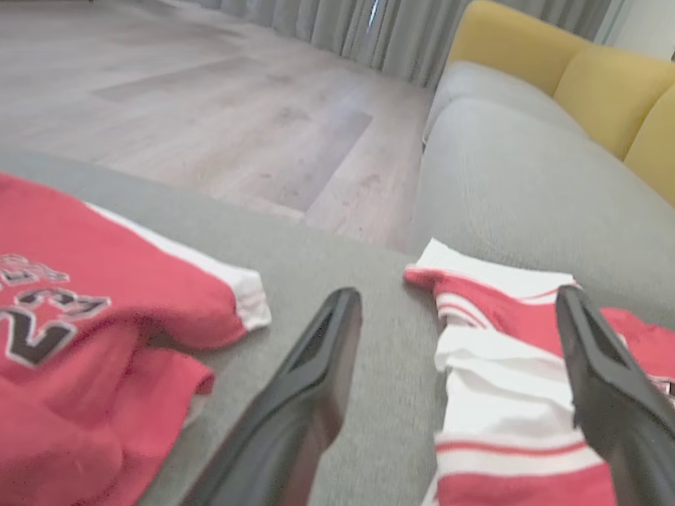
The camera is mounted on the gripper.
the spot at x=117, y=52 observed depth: 203.9 centimeters
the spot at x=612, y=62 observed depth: 179.6 centimeters
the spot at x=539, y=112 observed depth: 159.9 centimeters
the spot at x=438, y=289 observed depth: 31.7 centimeters
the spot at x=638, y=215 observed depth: 75.4 centimeters
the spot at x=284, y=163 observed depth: 153.4 centimeters
